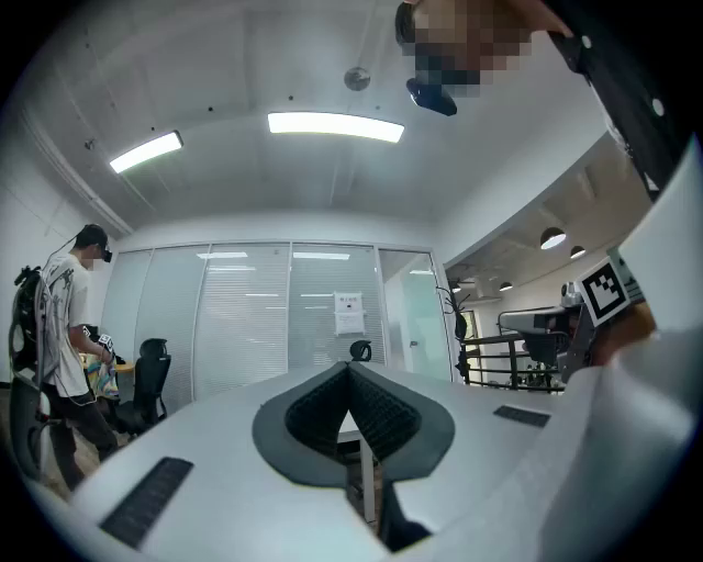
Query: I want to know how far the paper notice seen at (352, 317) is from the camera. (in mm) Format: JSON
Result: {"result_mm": 1832}
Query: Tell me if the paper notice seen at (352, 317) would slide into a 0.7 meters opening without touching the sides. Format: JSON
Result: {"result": true}
